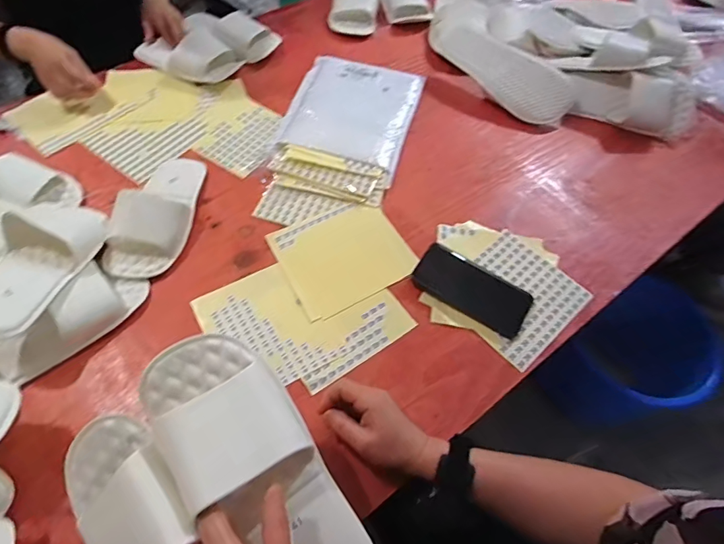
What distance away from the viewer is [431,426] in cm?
54.7

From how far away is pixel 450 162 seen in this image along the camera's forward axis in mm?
756

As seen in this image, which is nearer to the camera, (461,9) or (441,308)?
(441,308)

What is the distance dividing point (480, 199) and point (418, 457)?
0.429m

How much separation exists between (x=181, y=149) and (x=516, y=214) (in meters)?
0.574

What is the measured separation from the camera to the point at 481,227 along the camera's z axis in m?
0.704

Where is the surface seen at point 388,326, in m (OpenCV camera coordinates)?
(0.035, 0.074, 0.608)

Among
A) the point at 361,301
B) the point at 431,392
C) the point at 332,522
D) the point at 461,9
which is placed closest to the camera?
the point at 332,522

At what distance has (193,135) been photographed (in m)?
0.785

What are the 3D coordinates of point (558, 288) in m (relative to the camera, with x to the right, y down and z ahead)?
(0.279, 0.023, 0.652)

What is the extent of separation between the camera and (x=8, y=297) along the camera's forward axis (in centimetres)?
50.2

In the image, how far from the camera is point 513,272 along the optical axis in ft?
2.178

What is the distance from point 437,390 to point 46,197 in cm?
63.1

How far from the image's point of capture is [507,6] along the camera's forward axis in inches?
36.96

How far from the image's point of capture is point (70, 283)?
0.551m

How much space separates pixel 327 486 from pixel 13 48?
2.896 feet

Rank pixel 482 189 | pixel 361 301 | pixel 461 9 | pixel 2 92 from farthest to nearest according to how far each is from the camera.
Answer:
pixel 2 92
pixel 461 9
pixel 482 189
pixel 361 301

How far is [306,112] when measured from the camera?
815 millimetres

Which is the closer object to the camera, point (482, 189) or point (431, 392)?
point (431, 392)

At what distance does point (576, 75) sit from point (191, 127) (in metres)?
0.699

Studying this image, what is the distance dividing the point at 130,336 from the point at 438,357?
1.307 feet

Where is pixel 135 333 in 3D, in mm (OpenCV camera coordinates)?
(-293, 80, 571)

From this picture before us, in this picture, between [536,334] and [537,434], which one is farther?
[537,434]
